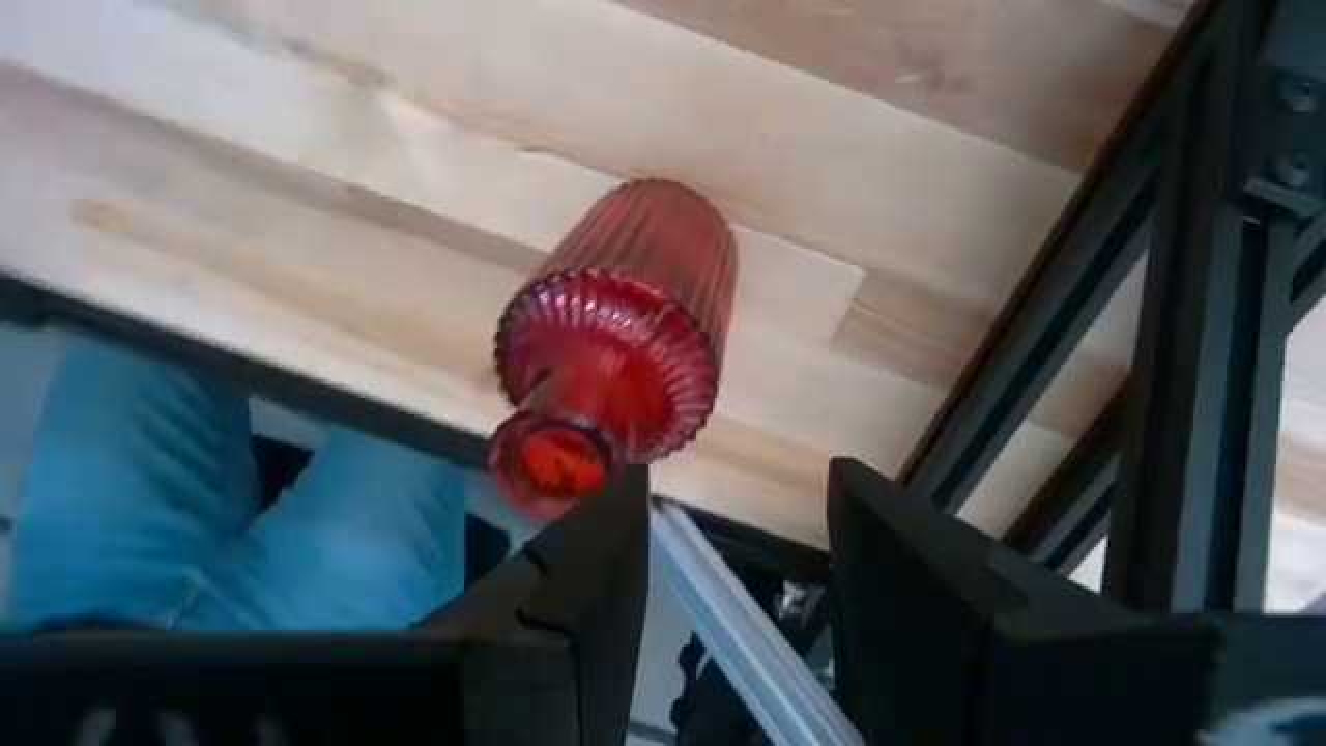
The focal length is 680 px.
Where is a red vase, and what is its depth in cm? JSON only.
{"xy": [614, 322], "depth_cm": 16.4}
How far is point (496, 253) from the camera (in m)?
0.260
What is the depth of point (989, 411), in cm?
24.8
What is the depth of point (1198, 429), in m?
0.135
